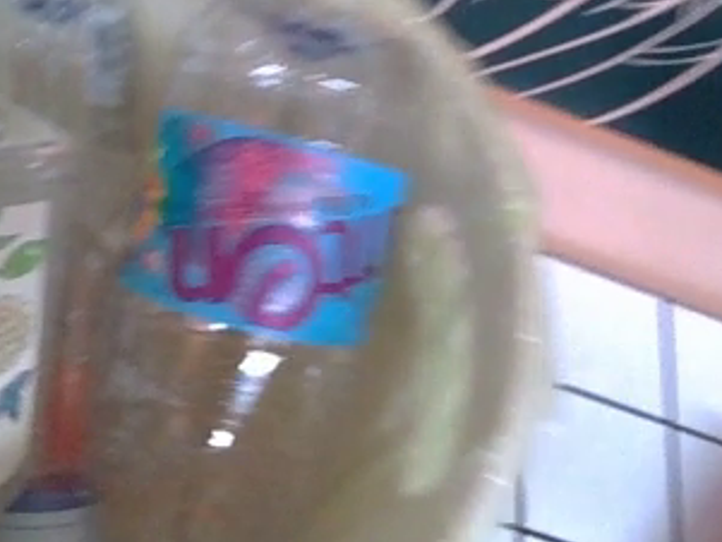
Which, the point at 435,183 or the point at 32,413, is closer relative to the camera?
the point at 32,413

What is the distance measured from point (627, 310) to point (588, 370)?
0.064 meters

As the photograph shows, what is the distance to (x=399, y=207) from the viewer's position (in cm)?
26.7

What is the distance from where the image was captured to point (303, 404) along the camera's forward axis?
0.249m

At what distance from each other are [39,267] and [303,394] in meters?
0.074

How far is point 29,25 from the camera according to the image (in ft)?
0.967

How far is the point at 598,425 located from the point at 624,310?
9.6cm

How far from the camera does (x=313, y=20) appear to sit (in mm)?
265

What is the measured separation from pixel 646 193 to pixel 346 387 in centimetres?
40.9

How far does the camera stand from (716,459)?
2.029ft

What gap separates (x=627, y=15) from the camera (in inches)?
19.98

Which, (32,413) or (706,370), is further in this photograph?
(706,370)

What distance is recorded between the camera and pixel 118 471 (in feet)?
0.868

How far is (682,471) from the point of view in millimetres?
603

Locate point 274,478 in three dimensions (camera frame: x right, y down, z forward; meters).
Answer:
(-0.023, 0.055, 0.256)

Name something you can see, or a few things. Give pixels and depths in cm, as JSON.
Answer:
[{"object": "blue-labelled bottle", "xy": [257, 344], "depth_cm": 23.8}, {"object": "bin", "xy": [480, 224], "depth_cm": 24.7}]

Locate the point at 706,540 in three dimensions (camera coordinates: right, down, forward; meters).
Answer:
(0.203, 0.158, 0.582)
